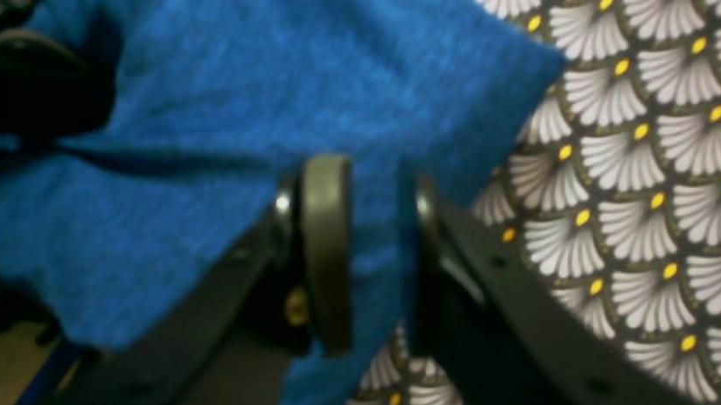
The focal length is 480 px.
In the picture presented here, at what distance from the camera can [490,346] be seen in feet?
0.24

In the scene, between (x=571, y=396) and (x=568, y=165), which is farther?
(x=568, y=165)

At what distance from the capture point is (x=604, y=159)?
180 millimetres

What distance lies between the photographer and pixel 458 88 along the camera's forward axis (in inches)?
6.62

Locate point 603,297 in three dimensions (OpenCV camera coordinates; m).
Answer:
(0.091, 0.036, 0.175)

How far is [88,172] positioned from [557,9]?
190mm

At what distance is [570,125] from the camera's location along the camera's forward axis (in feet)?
0.60

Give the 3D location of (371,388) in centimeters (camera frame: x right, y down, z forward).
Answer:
(0.4, 7.4, 18.5)

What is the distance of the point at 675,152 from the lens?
0.576 ft

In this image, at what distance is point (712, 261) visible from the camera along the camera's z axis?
6.70 inches

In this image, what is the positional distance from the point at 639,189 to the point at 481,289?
13.3cm

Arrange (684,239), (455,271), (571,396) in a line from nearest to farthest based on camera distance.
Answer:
(571,396) < (455,271) < (684,239)

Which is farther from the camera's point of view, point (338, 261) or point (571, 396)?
point (338, 261)

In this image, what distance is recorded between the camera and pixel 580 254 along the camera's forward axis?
0.584ft

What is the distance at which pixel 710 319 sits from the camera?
168mm

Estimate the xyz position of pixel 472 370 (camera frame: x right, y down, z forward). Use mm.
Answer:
(20, 29, 81)

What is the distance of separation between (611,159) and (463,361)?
0.13 m

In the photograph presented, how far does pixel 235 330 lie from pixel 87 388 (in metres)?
0.02

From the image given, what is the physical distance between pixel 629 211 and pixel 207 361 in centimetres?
16.7

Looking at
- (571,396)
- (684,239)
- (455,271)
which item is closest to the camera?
(571,396)

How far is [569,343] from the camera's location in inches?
2.48

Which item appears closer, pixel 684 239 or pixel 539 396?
pixel 539 396

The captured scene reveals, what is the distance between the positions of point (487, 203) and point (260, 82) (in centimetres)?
9.8
